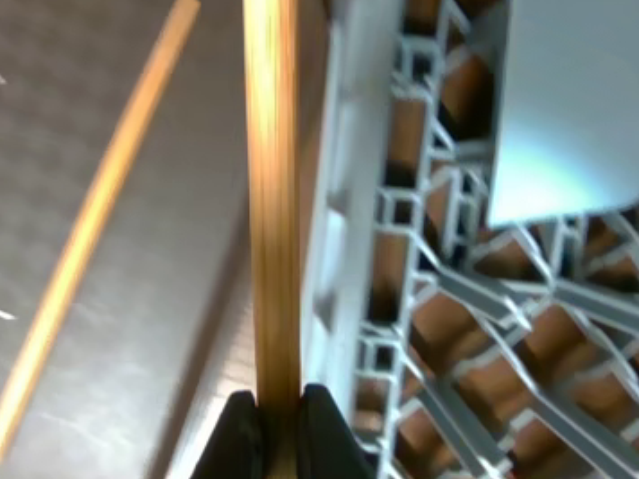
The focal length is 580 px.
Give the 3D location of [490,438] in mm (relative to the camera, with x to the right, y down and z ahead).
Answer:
(76, 89, 268)

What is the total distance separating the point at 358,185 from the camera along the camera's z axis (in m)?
0.179

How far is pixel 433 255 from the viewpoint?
266 millimetres

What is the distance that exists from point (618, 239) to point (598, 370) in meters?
0.060

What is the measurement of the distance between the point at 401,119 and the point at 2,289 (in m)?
0.202

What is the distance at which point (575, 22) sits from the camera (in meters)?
0.150

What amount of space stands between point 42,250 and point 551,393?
0.805 ft

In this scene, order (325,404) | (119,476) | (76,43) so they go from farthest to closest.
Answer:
(119,476)
(76,43)
(325,404)

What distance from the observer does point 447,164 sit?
0.265 meters

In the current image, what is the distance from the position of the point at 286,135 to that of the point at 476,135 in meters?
0.211

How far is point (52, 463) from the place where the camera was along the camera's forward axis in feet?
0.908

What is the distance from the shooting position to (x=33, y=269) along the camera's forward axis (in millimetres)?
267

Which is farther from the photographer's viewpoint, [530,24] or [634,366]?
[634,366]

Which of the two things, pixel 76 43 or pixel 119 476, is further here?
pixel 119 476

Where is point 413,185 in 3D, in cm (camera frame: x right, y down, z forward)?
(4.2, -2.5, 26.8)

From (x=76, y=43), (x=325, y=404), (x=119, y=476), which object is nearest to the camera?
(x=325, y=404)

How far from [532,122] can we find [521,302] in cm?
13.2

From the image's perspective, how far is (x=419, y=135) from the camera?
0.266 metres

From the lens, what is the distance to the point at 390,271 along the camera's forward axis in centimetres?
27.1

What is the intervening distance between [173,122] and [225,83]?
30mm

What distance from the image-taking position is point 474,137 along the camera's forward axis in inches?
10.68

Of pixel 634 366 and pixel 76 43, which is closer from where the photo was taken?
pixel 76 43

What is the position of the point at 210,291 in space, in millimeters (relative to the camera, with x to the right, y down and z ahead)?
(-51, 24, 272)
